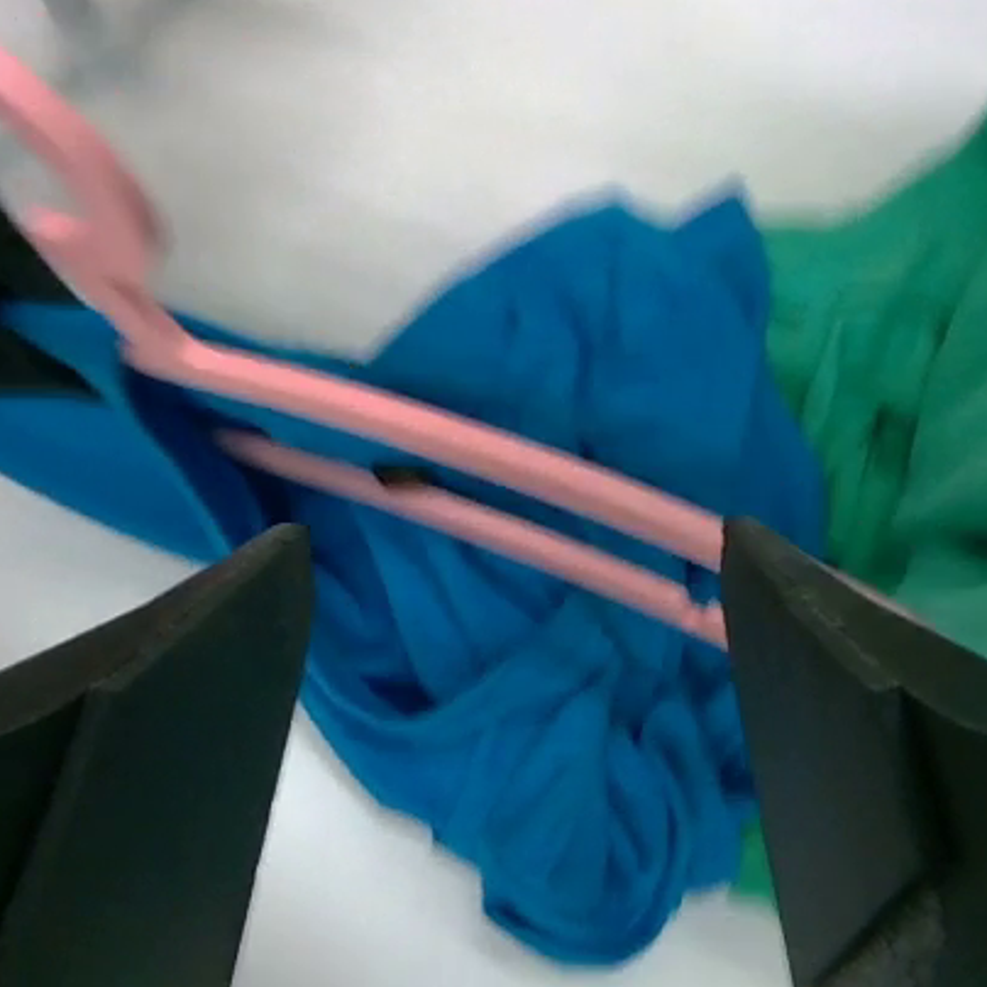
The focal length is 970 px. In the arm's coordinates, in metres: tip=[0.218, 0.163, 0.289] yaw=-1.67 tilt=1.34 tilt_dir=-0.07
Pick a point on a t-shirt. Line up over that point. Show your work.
T-shirt: at (570, 800)
Spot straight below the gripper: (624, 741)
Offset right in the picture ≈ -0.021 m
Offset up in the picture ≈ -0.018 m
Picture right, in the arm's axes = (cos(yaw), sin(yaw)) = (cos(-1.67), sin(-1.67)) = (-0.099, -0.995)
Picture up, in the arm's axes = (-sin(yaw), cos(yaw)) = (0.995, -0.099)
Move = offset right × picture right + offset up × picture up = -0.021 × (-0.099, -0.995) + (-0.018) × (0.995, -0.099) = (-0.016, 0.023) m
Goal = tip + move = (0.218, 0.163) + (-0.016, 0.023) = (0.202, 0.186) m
Length of the move = √((-0.016)² + 0.023²) = 0.028 m
Lined up already (within 0.02 m)? 0.028 ≥ 0.02, so no
